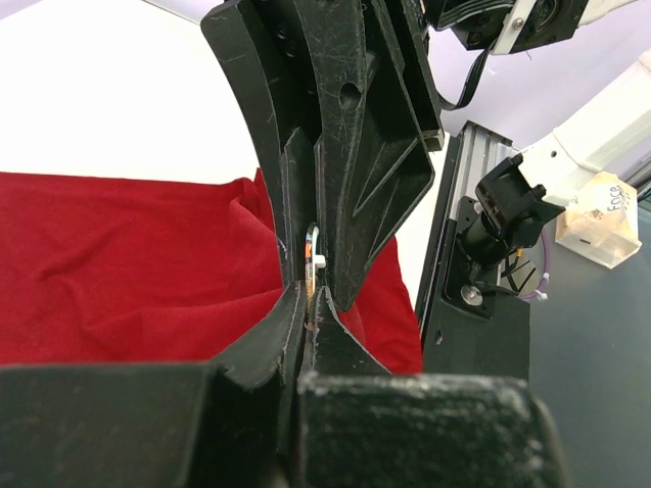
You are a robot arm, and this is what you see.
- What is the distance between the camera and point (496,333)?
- 19.6in
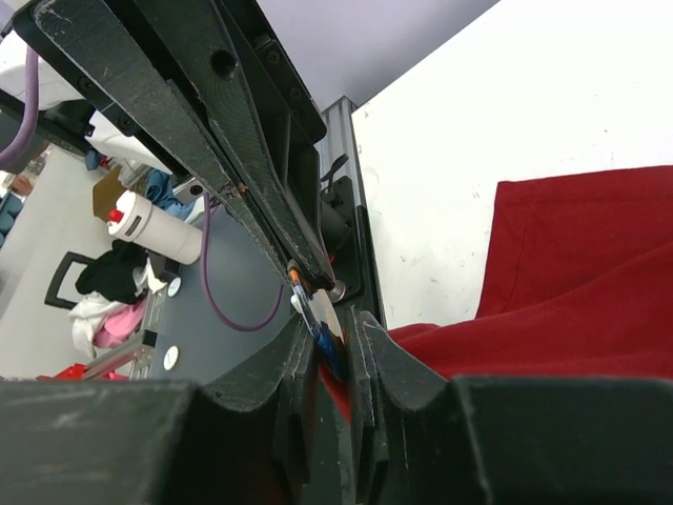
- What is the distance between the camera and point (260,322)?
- 23.8in
